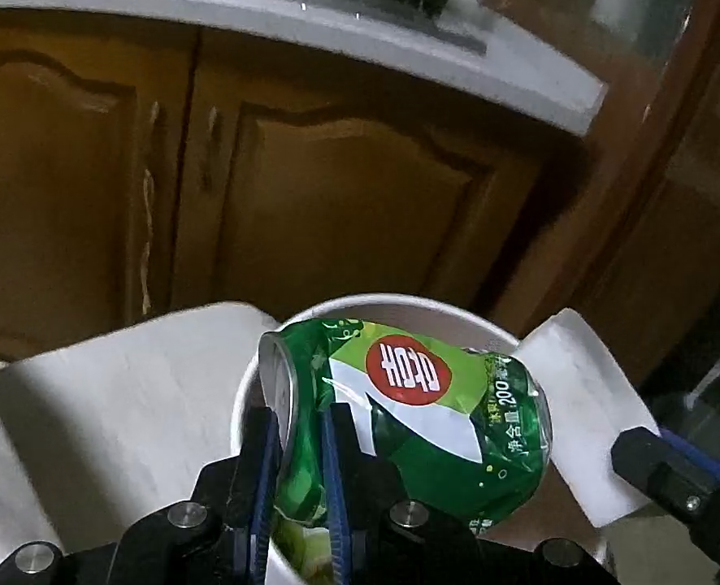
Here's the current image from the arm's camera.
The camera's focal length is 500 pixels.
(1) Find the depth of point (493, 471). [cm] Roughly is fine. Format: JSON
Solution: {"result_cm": 13}
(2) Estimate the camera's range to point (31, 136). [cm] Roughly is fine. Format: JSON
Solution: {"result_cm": 54}
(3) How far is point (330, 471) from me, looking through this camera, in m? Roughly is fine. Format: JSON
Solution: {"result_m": 0.10}
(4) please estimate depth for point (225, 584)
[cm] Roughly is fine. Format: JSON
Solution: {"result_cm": 7}
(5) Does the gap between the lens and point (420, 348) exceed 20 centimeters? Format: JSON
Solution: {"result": false}
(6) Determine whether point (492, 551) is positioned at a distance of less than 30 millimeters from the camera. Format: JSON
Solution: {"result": false}
